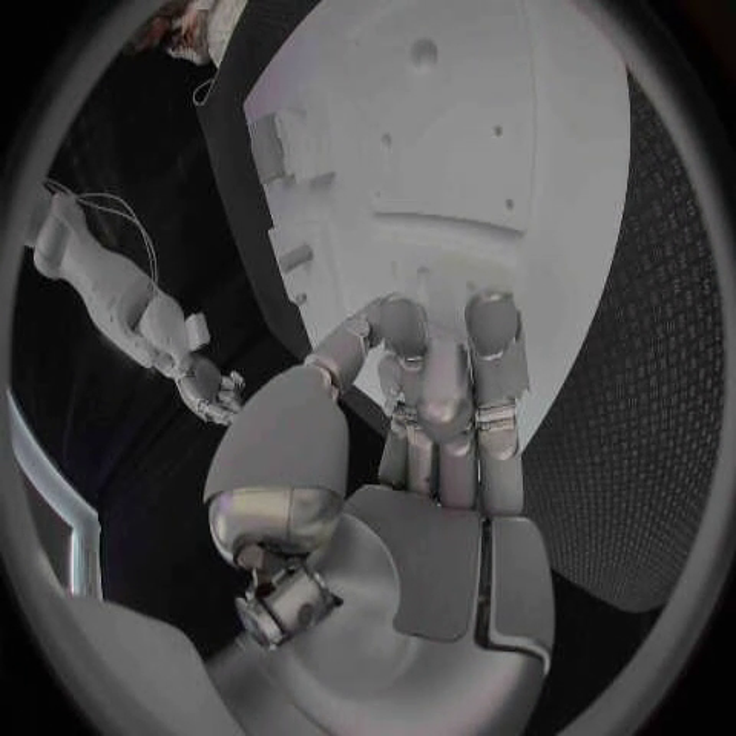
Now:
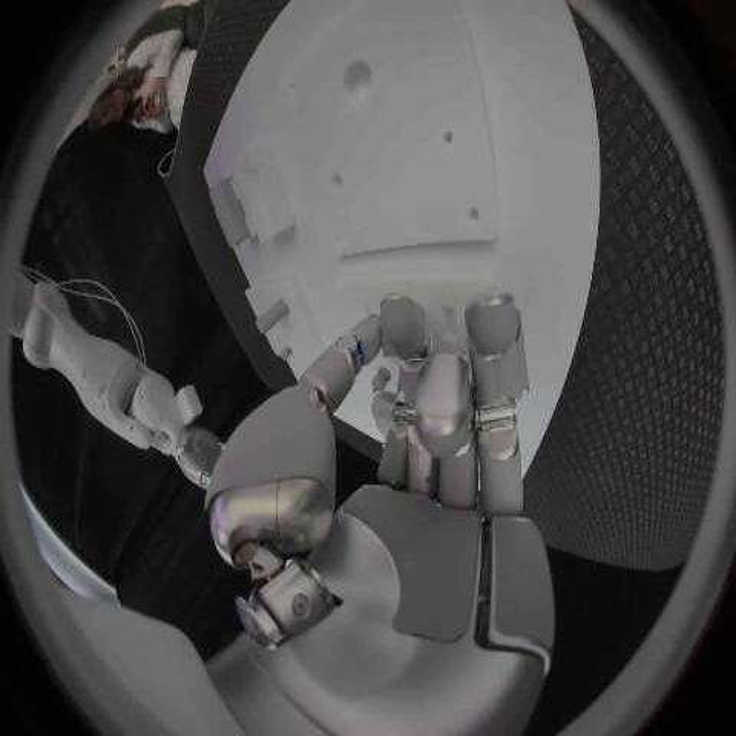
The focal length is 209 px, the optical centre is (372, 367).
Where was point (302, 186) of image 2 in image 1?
[349, 138]
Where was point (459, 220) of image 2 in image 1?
[495, 206]
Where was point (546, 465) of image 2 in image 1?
[534, 463]
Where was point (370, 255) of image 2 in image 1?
[404, 218]
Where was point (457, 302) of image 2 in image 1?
[480, 281]
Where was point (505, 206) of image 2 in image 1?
[537, 206]
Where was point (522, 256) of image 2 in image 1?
[544, 255]
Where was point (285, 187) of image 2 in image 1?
[331, 136]
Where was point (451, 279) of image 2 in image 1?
[478, 258]
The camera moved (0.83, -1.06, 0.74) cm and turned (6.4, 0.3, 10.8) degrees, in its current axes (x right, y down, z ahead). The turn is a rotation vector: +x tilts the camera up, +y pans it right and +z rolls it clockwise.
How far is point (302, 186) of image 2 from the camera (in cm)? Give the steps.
Match in image 1: (349, 138)
Lens distortion: too large to triangulate
Depth ≈ 12.0 cm
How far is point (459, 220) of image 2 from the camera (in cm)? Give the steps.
Match in image 1: (495, 206)
Lens distortion: too large to triangulate
Depth ≈ 8.1 cm
